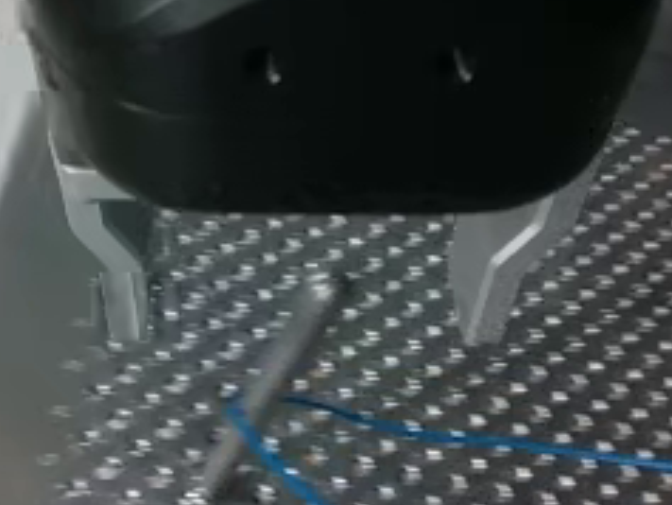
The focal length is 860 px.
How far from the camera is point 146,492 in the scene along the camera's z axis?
319 mm

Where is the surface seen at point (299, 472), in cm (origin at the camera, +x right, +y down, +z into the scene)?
(-1.5, 8.8, 34.2)

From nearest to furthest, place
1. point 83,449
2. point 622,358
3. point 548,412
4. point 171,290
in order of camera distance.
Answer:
point 83,449
point 171,290
point 548,412
point 622,358

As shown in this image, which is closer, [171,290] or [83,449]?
[83,449]

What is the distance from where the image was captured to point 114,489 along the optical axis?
0.316 m

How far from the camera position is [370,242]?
0.417 metres

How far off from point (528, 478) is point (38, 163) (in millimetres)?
258

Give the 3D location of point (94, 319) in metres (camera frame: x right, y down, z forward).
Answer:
(-0.100, 0.028, 0.350)

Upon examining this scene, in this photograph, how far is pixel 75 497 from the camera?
0.309 meters

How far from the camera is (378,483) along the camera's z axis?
1.152 feet

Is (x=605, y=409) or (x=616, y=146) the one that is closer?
(x=605, y=409)

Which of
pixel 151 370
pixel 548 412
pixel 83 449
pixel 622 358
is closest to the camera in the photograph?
pixel 83 449

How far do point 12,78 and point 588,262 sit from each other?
0.988 feet

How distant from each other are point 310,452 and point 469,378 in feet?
0.286

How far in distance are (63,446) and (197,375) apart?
0.061 m

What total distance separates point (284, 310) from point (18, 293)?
0.376 ft

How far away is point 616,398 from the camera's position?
0.412 meters

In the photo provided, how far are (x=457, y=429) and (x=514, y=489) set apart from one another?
3.3cm

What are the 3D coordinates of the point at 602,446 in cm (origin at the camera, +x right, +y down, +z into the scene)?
(11.8, 8.6, 39.6)

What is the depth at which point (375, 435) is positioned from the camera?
362 mm

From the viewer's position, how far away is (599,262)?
0.455m

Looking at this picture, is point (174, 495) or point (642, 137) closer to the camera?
point (174, 495)

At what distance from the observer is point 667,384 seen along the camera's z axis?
428mm
